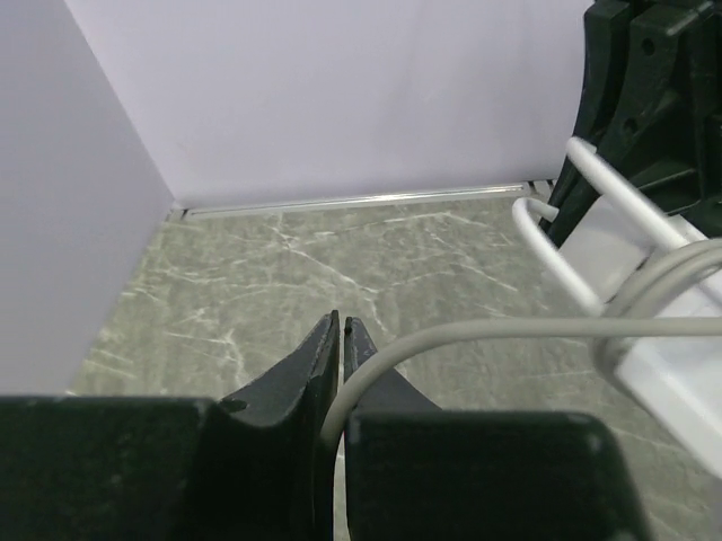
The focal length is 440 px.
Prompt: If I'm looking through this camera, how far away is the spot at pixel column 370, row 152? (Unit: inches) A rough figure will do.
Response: 29 in

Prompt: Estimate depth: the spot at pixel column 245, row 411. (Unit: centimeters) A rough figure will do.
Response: 7 cm

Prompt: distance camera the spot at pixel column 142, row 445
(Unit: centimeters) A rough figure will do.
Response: 3 cm

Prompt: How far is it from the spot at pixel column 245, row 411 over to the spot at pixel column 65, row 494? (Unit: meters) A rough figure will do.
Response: 0.04 m

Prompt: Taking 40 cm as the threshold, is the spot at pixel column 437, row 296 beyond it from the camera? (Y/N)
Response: Y

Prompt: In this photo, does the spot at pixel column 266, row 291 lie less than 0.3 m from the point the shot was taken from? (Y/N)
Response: N

